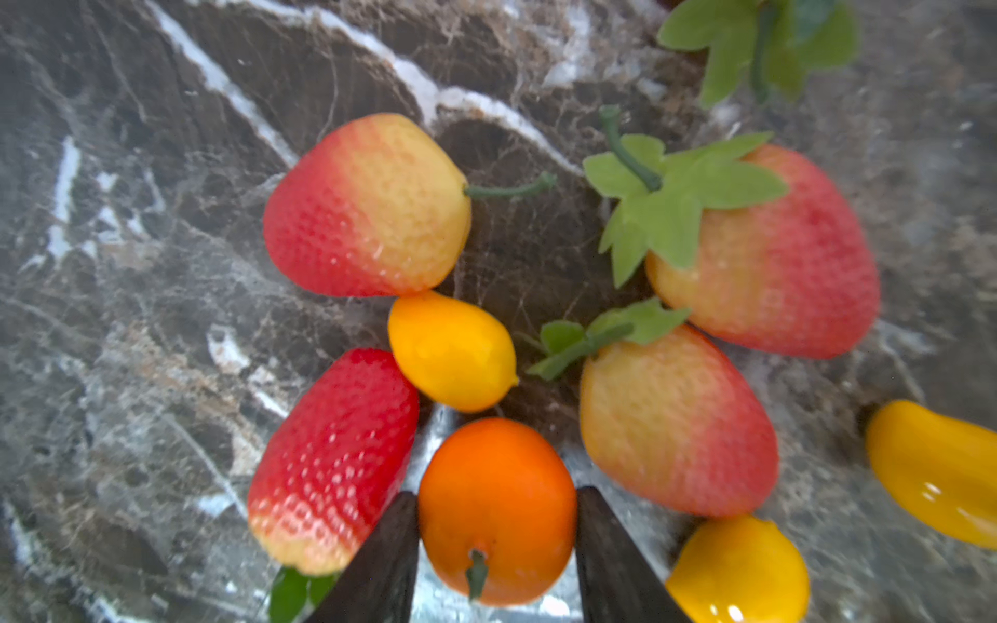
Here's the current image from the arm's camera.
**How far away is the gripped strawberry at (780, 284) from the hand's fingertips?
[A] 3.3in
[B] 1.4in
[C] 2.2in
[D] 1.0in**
[A] 3.3in

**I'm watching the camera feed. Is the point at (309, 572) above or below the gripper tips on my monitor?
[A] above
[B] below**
[B] below

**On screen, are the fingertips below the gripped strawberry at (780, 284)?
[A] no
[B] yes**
[B] yes

